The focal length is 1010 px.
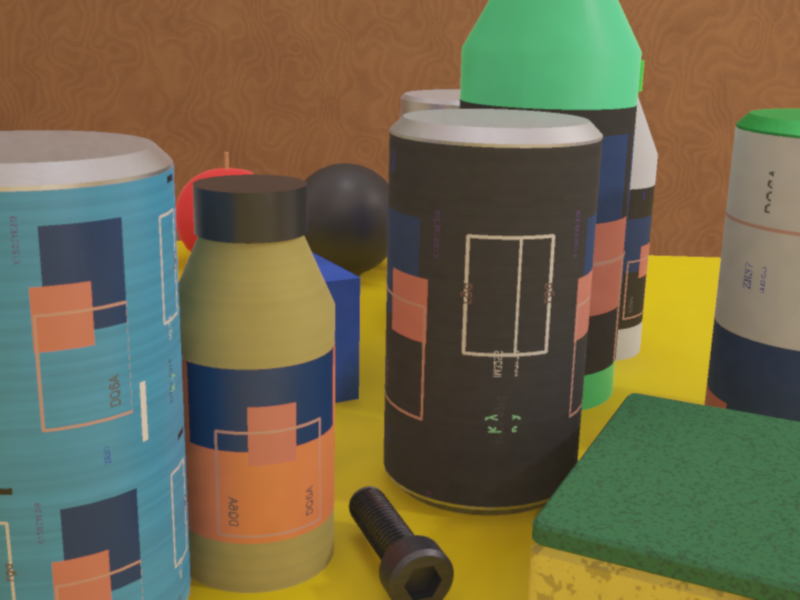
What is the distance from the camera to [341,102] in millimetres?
904

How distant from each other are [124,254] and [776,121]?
220 mm

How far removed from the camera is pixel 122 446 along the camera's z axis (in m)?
0.227

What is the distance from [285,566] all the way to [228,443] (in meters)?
0.040

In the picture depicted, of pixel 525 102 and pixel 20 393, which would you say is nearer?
pixel 20 393

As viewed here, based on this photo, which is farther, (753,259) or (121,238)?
(753,259)

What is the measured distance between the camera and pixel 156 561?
0.242 meters

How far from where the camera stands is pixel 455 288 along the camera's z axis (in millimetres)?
297

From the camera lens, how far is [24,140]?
0.238 metres

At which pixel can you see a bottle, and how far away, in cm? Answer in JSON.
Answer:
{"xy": [257, 388], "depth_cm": 25.8}

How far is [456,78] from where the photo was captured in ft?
2.932

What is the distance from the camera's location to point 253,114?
910 mm

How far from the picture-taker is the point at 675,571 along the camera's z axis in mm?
230

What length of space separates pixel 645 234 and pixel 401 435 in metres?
0.189

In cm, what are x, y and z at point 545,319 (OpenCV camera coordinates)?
(4.4, 0.6, 30.1)

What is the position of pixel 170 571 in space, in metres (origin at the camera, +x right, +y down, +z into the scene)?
(-0.057, 0.067, 0.249)

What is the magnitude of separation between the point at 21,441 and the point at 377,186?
1.251 ft

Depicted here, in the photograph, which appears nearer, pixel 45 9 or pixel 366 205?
pixel 366 205

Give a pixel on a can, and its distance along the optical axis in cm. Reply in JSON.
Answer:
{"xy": [487, 304], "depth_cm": 29.6}
